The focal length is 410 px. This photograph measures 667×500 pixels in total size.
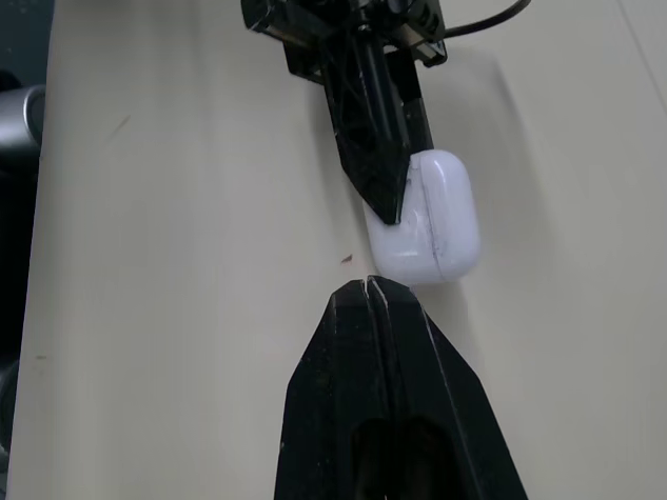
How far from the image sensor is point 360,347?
6.9 cm

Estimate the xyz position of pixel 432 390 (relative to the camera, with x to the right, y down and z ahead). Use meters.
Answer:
(0.015, 0.021, 0.062)

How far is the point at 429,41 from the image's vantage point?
0.573 feet

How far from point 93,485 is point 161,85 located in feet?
0.684

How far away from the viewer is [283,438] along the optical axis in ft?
0.189

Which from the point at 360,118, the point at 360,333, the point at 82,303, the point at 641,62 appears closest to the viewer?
the point at 360,333

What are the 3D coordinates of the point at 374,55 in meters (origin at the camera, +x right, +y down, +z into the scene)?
(0.015, -0.071, 0.150)

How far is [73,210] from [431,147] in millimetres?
185

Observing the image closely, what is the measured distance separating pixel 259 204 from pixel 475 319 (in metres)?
0.128

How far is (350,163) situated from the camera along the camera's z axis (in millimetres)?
161

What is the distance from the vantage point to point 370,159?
155 mm

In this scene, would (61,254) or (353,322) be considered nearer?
(353,322)

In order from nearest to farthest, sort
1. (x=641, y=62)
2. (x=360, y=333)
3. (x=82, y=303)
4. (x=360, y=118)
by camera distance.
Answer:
(x=360, y=333) < (x=360, y=118) < (x=82, y=303) < (x=641, y=62)

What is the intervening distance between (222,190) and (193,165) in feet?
0.073

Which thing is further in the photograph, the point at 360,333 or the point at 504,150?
the point at 504,150

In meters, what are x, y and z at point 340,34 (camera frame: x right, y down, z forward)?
(0.003, -0.081, 0.153)

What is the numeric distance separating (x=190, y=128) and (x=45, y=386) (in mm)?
148

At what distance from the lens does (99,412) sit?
18.9 cm

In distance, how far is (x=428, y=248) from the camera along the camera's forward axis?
15.8cm

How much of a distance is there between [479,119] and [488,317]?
0.120 metres

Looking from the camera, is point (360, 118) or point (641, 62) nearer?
point (360, 118)

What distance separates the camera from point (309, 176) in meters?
0.228

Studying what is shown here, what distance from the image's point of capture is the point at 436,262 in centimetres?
15.8
